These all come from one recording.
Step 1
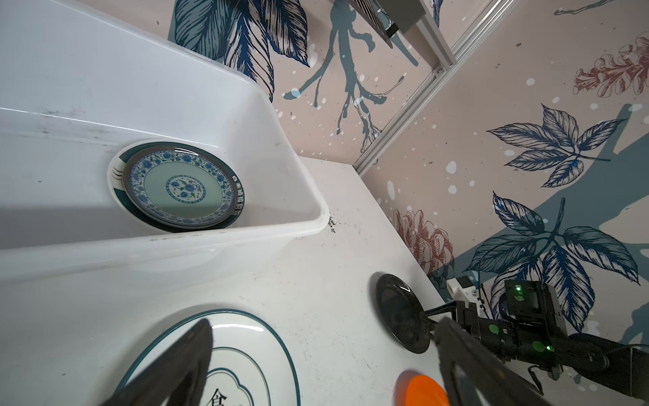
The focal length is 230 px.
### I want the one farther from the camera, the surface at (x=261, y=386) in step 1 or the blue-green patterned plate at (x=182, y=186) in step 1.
The blue-green patterned plate at (x=182, y=186) in step 1

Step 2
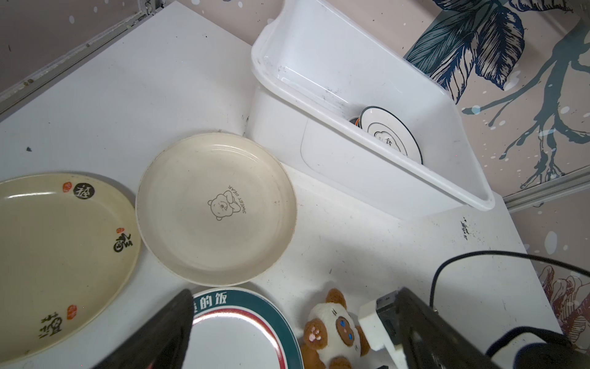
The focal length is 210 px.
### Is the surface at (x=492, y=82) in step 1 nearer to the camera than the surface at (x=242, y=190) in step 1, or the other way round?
The surface at (x=242, y=190) in step 1

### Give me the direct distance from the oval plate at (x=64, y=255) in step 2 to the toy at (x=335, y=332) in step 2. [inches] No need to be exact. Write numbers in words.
Eleven inches

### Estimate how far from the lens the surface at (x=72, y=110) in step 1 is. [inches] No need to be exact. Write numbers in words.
Twelve inches

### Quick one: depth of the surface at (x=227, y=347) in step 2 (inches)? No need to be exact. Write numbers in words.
Nine inches

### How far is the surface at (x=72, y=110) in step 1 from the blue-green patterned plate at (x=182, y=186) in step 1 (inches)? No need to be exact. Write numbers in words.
Six inches

